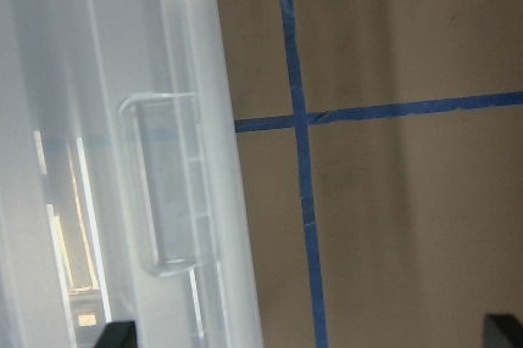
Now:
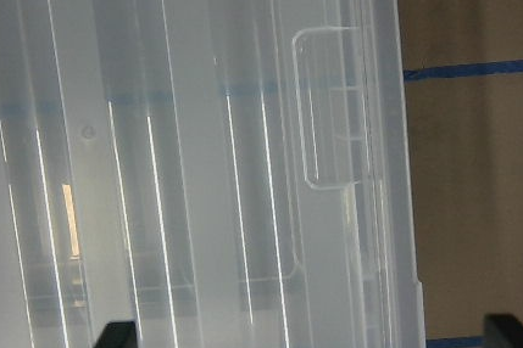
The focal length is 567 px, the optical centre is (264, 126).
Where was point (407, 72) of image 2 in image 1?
[315, 115]
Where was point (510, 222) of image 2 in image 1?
[432, 273]
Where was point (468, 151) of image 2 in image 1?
[384, 198]
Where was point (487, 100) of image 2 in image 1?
[402, 143]
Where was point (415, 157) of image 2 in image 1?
[327, 205]
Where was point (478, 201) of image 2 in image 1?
[397, 251]
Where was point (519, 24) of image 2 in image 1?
[434, 62]
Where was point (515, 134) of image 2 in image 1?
[433, 179]
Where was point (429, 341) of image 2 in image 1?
out of view
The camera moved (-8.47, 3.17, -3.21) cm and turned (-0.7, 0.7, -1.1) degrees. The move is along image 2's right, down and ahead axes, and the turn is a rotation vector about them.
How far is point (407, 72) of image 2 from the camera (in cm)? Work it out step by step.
Same point in image 1: (315, 115)
Lens distortion: small
With the camera's turn undone = (315, 115) rotated by (0.7, -0.7, 1.1) degrees = (308, 109)
Disparity in x = 308 − 407 = -99 px
Pixels from centre = 308 − 264 = 44 px
Depth = (focal length × move right − pixels from centre × move ahead) ÷ disparity = (567 × (-8.47) − 44 × (-3.21)) ÷ (-99) = (-4802.49 − (-141.24)) ÷ (-99) = -4661.25 ÷ (-99) = 47.1 cm
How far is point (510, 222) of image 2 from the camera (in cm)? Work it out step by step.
Same point in image 1: (432, 273)
Lens distortion: small
With the camera's turn undone = (432, 273) rotated by (0.7, -0.7, 1.1) degrees = (421, 268)
Disparity in x = 421 − 510 = -89 px
Pixels from centre = 421 − 264 = 157 px
Depth = (focal length × move right − pixels from centre × move ahead) ÷ disparity = (567 × (-8.47) − 157 × (-3.21)) ÷ (-89) = (-4802.49 − (-503.97)) ÷ (-89) = -4298.52 ÷ (-89) = 48.3 cm
